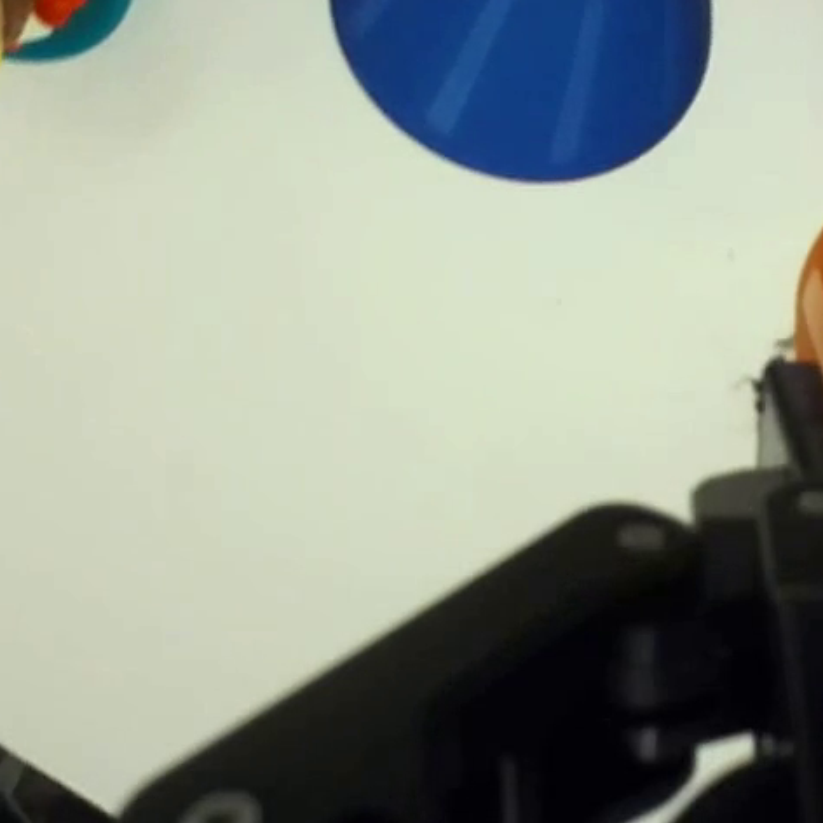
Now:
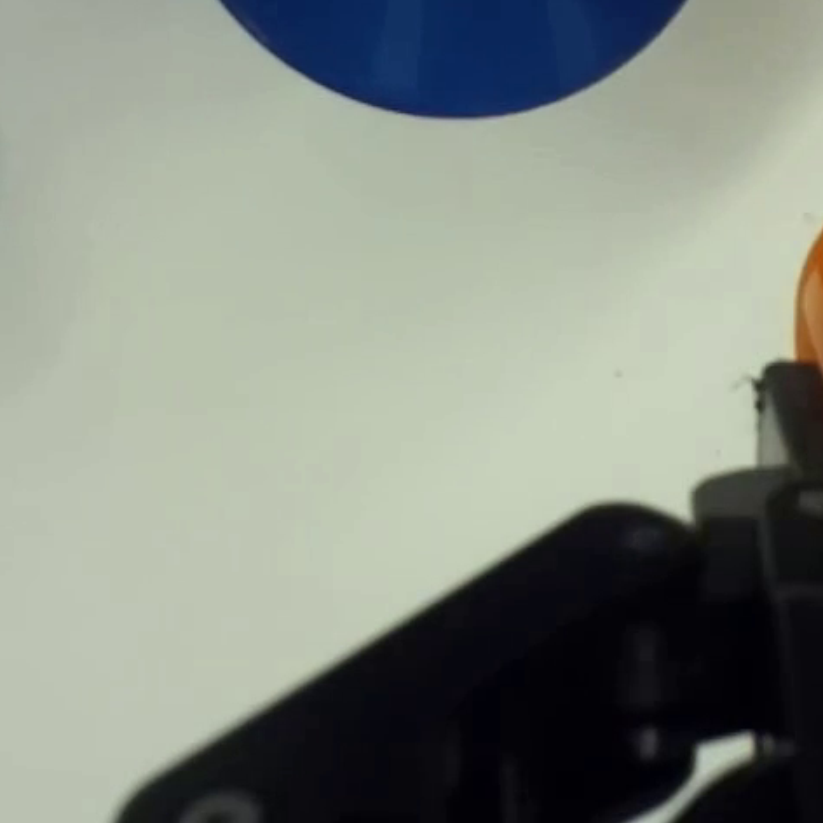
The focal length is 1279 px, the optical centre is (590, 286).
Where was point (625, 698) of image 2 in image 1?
on the gripper
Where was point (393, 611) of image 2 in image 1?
[348, 394]
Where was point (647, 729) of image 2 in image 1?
on the gripper
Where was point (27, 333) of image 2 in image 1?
[151, 118]
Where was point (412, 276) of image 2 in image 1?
[436, 183]
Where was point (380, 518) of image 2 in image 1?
[360, 331]
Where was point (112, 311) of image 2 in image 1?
[216, 126]
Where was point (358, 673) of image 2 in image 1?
on the gripper
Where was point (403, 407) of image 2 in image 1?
[401, 265]
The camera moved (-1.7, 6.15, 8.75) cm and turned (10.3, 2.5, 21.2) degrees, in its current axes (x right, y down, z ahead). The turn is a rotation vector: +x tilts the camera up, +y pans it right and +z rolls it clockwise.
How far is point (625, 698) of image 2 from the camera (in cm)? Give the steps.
Match in image 1: it moves with the camera, so can't triangulate
Depth by eye ≈ 12.2 cm
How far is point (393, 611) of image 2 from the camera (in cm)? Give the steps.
Match in image 1: (348, 394)
Lens distortion: small
Without the rotation = (348, 394) rotated by (-10.3, -2.5, -21.2) degrees = (382, 724)
Parallax in y = 724 − 611 = 113 px
Pixels from centre = 724 − 286 = 438 px
Depth = (focal length × move down − pixels from centre × move ahead) ÷ parallax = (1279 × 6.15 − 438 × 8.75) ÷ 113 = (7865.85 − 3832.5) ÷ 113 = 4033.35 ÷ 113 = 35.7 cm
